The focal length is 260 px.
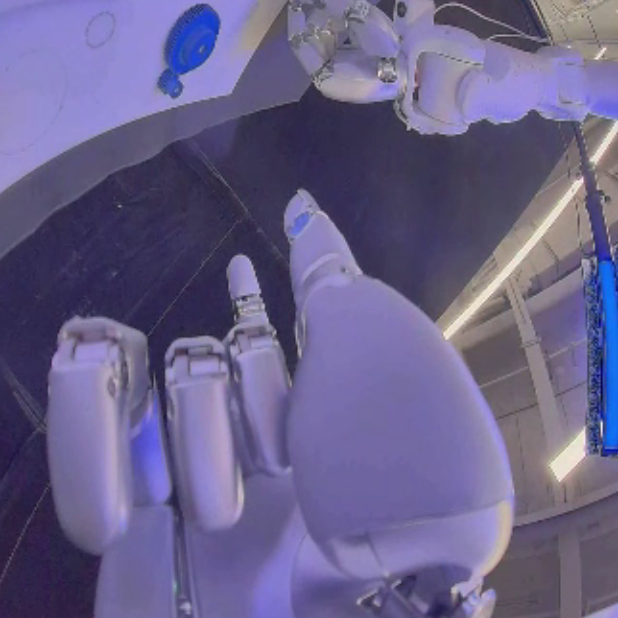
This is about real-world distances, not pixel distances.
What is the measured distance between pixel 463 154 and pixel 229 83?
44.90 inches

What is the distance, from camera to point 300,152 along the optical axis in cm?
102.8

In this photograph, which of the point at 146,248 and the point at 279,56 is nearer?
the point at 279,56

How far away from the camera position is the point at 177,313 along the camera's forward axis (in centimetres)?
74.1

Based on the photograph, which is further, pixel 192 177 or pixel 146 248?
pixel 192 177

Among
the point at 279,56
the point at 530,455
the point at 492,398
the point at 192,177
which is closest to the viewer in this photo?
the point at 279,56

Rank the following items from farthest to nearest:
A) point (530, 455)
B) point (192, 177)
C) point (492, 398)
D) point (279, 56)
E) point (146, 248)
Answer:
point (492, 398), point (530, 455), point (192, 177), point (146, 248), point (279, 56)

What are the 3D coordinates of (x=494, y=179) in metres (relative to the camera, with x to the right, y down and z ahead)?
(0.939, -0.532, 1.057)

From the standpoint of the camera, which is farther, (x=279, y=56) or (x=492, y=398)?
(x=492, y=398)

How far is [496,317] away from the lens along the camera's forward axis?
2.62 m

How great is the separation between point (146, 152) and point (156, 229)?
0.58m

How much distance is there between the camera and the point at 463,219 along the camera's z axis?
1149 millimetres

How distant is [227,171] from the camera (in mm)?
1039

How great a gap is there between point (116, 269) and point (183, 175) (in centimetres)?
42.0

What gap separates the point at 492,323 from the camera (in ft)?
8.66

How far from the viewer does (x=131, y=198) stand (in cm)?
73.1

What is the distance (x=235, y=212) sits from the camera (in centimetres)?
103.5

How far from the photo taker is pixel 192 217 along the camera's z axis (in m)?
0.88

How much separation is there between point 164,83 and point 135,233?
0.66m

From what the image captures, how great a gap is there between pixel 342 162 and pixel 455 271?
77.0 cm

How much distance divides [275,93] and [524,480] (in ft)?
10.02

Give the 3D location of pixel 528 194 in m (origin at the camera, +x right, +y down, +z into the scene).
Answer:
(1.209, -0.510, 1.069)

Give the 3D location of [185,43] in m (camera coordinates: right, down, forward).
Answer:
(-0.113, -0.192, 0.172)
